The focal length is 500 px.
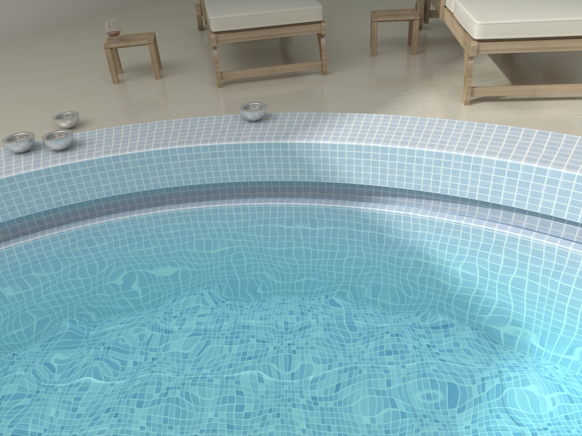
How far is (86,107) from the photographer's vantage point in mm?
3061

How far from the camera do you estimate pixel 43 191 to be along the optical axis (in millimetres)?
2247

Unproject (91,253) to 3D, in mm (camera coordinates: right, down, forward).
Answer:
(-878, 156, 2216)

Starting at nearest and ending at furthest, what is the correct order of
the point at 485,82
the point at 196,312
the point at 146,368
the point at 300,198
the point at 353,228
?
the point at 146,368, the point at 196,312, the point at 353,228, the point at 300,198, the point at 485,82

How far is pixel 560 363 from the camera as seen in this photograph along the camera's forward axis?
156cm

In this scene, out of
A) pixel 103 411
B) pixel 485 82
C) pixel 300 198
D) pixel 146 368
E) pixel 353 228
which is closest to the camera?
pixel 103 411

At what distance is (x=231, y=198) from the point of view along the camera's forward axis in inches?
100

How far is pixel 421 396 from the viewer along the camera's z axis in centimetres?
149

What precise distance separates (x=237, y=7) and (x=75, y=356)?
230 centimetres

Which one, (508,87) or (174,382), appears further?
(508,87)

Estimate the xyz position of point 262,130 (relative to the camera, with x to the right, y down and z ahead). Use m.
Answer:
(-0.13, -0.41, 2.39)

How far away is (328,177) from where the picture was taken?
2336 mm

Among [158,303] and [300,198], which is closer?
[158,303]

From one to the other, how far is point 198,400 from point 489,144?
60.1 inches

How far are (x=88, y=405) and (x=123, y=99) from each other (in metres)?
2.13

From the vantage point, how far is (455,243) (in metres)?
2.11

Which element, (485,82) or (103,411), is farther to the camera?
(485,82)

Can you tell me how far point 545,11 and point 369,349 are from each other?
199 centimetres

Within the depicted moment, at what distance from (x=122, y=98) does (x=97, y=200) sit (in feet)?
3.19

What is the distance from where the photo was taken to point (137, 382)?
63.1 inches

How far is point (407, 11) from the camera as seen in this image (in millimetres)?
3592

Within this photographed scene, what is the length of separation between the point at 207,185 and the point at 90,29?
3420 mm

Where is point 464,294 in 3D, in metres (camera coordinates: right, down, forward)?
(0.64, 0.28, 1.85)
